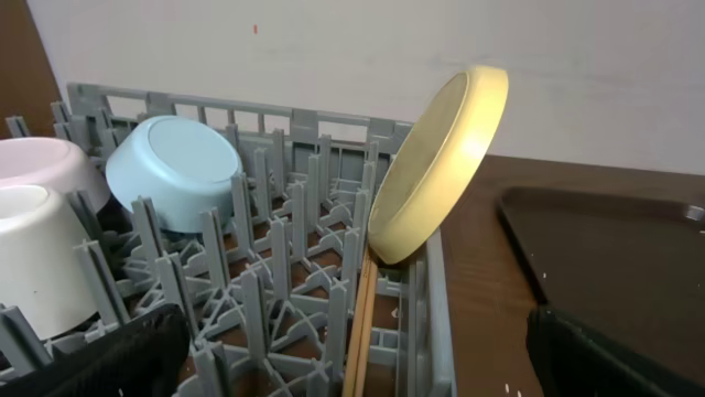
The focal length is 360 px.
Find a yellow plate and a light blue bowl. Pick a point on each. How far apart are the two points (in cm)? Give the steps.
Yellow plate: at (446, 143), depth ~ 22.9 cm
Light blue bowl: at (174, 163), depth ~ 30.4 cm
Offset in the image plane ~ 21.3 cm
Depth offset = 30.4 - 22.9 = 7.5 cm
Distance = sqrt(offset in the image plane**2 + depth offset**2) = sqrt(21.3**2 + 7.5**2) = 22.6 cm
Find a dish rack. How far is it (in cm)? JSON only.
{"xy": [258, 277], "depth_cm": 21.2}
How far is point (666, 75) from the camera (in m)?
0.536
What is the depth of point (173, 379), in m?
0.094
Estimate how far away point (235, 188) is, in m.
0.308
